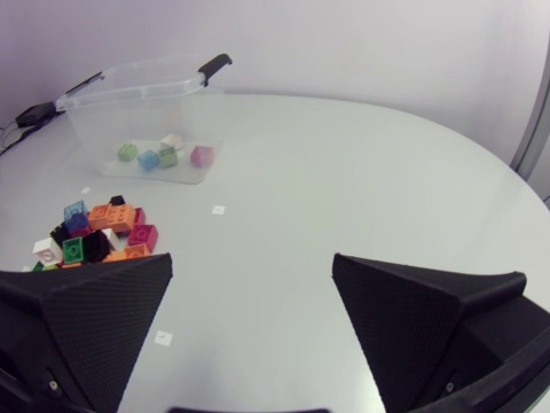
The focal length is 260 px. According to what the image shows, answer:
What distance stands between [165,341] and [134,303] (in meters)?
0.21

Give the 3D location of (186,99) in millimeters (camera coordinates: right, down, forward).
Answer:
(-109, -133, 292)

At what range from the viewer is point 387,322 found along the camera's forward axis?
6.6 cm

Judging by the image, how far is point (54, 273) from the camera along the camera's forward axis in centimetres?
4.8

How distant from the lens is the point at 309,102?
651 millimetres

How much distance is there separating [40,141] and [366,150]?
969 millimetres

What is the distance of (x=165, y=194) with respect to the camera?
1.293ft

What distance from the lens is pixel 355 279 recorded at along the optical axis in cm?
8.7

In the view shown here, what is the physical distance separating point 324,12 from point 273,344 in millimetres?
696

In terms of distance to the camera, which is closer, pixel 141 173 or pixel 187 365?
pixel 187 365

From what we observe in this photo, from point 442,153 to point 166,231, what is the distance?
1.865ft

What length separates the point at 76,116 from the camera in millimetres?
321

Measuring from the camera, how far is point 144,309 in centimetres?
7.5

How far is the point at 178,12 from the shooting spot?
548 mm

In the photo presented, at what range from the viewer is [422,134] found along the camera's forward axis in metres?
0.55

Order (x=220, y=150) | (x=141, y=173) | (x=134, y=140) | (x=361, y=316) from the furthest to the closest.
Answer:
(x=220, y=150) > (x=141, y=173) > (x=134, y=140) > (x=361, y=316)

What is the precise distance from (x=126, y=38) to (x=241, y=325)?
86.6 cm

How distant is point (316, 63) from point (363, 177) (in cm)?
38.8

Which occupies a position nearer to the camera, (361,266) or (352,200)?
(361,266)

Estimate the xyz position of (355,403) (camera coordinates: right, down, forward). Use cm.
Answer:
(8.1, 18.8, 18.9)

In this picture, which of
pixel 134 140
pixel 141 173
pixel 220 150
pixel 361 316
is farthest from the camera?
pixel 220 150

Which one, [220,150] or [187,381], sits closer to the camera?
[187,381]

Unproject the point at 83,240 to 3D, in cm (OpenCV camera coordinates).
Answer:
(-24.2, 4.7, 26.4)
